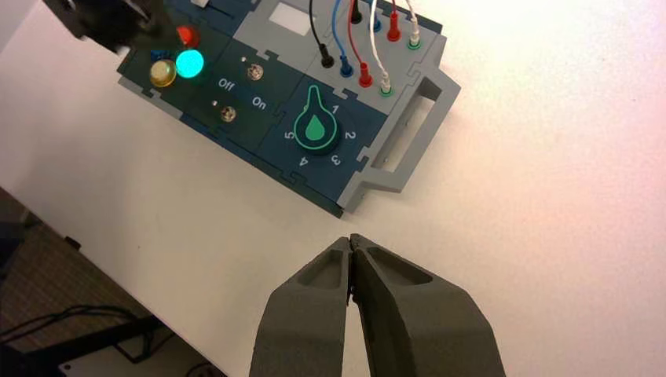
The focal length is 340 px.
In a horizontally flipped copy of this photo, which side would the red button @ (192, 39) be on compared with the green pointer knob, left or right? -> Right.
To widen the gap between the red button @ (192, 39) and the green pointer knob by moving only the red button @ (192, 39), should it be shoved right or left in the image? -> Left.
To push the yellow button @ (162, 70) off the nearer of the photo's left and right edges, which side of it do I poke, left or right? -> Right.
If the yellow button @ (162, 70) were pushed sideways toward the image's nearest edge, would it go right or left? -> Left.
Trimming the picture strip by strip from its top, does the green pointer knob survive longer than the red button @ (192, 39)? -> Yes.
